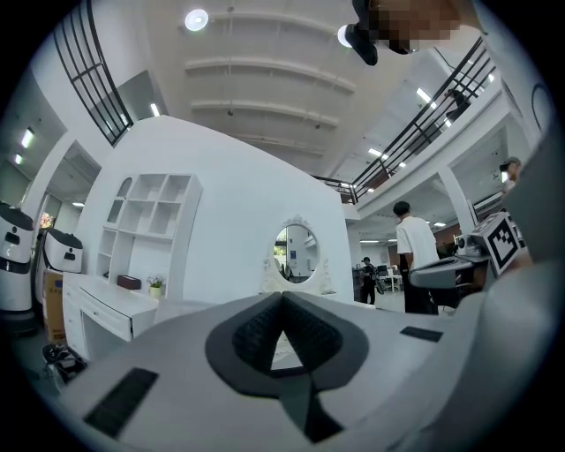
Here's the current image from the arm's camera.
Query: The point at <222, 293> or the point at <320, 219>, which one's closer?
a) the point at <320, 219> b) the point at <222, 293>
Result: b
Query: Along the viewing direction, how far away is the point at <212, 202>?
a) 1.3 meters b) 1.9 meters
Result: a
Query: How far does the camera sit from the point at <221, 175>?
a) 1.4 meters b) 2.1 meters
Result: a
